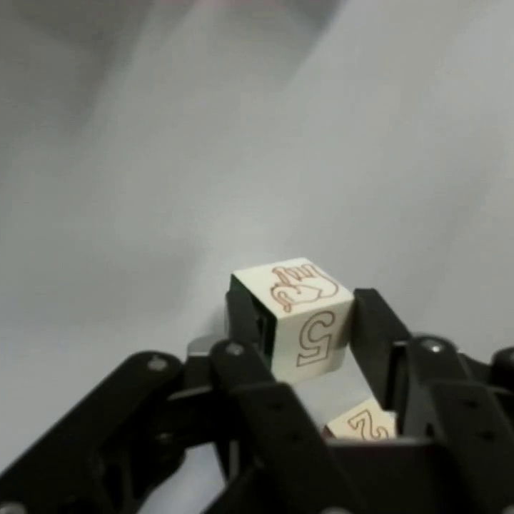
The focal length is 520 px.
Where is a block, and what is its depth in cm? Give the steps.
Position in the image: (303, 302)
Edge pixels: (277, 262), (329, 371)
Apparent size = sqrt((329 - 277)**2 + (371 - 262)**2) = 121 px
Real size ~ 3.9 cm
Depth = focal length * real size / apparent size = 520 * 3.9 / 121 = 16.8 cm
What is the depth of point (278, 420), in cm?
9.3
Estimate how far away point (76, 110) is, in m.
0.147
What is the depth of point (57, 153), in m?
0.151
